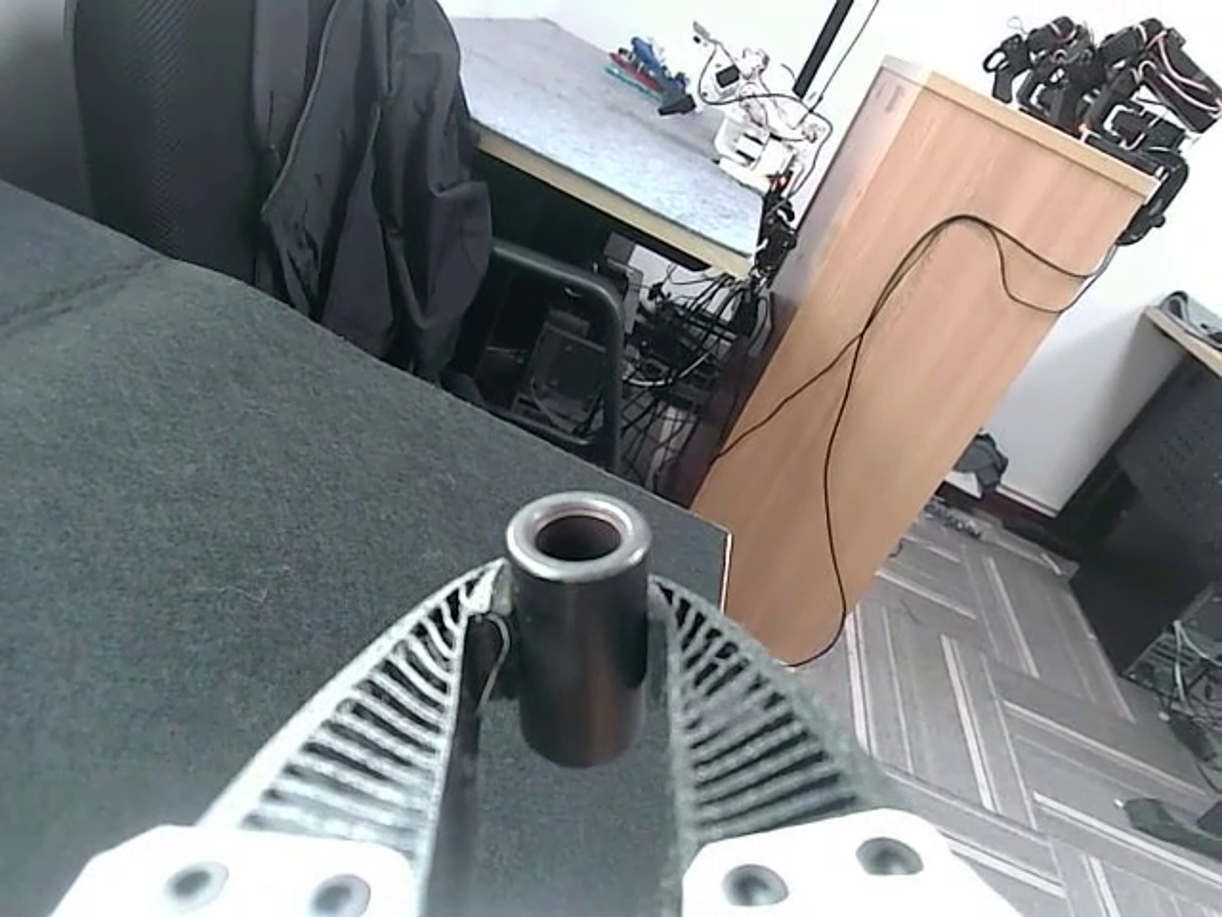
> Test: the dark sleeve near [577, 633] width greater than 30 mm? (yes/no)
no
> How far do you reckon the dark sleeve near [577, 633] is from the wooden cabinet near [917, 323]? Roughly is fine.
around 1349 mm
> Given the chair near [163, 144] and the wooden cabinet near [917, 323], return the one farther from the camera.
the wooden cabinet
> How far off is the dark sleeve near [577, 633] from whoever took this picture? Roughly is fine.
around 115 mm
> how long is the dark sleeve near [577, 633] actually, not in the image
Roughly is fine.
around 43 mm
